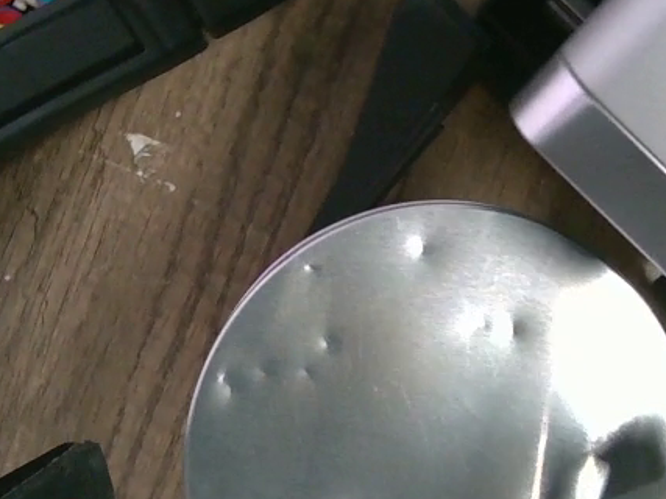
distance from pixel (49,272) to pixel (167,66) in centimetres? Number only. -> 7.9
At which pixel can you see the dented silver lid, and how far away, in centimetres? Answer None if you can't see it. -> (431,406), 9.6 centimeters
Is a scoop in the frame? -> no
